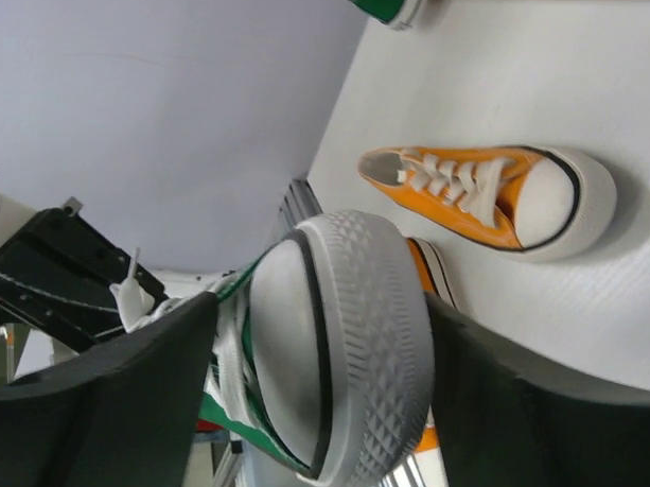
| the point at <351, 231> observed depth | 11.2 centimeters |
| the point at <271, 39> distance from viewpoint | 66.9 centimeters |
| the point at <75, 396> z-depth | 6.1 centimeters |
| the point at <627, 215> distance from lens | 26.8 centimeters |
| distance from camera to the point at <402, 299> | 10.6 centimeters |
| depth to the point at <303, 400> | 11.2 centimeters |
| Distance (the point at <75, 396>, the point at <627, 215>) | 31.5 centimeters |
